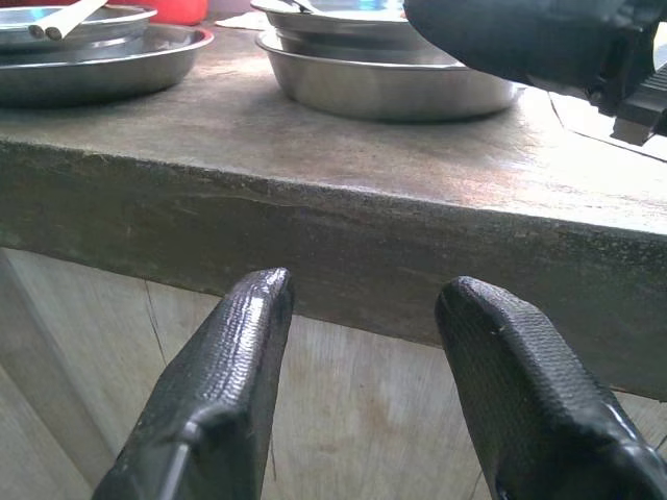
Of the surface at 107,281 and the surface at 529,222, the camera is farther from the surface at 107,281.
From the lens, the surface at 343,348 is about 26 cm away.
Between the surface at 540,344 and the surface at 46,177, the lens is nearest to the surface at 540,344.
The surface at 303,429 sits 33 cm from the camera.
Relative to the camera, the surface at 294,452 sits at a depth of 35 cm.
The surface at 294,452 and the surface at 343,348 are 15 cm apart.
